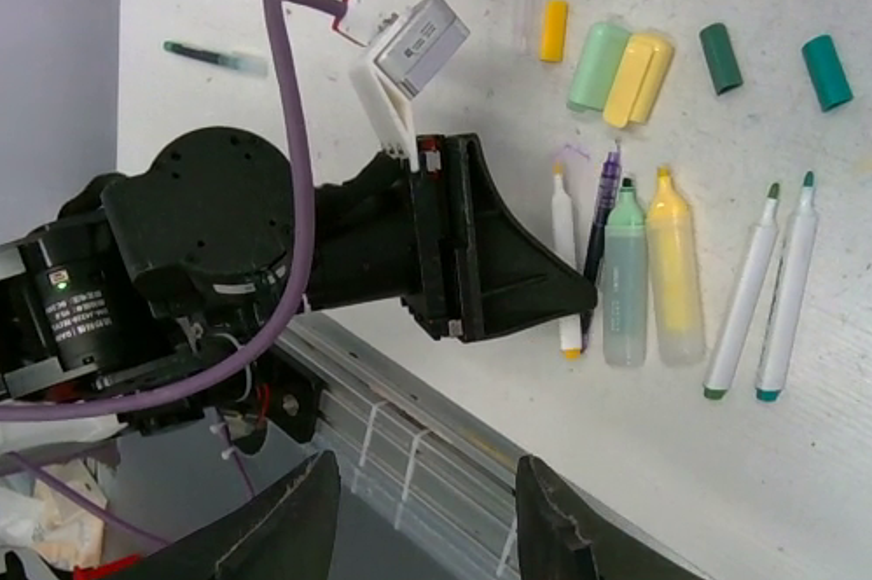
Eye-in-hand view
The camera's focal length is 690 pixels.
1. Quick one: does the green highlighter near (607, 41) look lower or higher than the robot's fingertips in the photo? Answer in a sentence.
The green highlighter near (607, 41) is higher in the photo.
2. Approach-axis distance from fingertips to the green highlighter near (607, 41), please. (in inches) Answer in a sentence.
Looking down the gripper's axis, the fingertips are behind the green highlighter near (607, 41) by 10.9 inches.
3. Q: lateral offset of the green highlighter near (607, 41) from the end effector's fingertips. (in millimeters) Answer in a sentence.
In the left-right direction, the green highlighter near (607, 41) is displaced from the claw by 82 millimeters to the right.
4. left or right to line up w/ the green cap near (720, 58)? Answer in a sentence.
Horizontally, the green cap near (720, 58) is offset from the gripper to the right.
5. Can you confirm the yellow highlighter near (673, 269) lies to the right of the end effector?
Yep
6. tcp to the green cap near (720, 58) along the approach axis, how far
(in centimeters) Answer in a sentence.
Projected onto the approach axis, the distance from the fingertips to the green cap near (720, 58) comes to 24.7 centimeters.
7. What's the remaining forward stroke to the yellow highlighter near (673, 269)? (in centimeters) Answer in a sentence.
Measured along the approach axis, the fingertips are short of the yellow highlighter near (673, 269) by 19.5 centimeters.
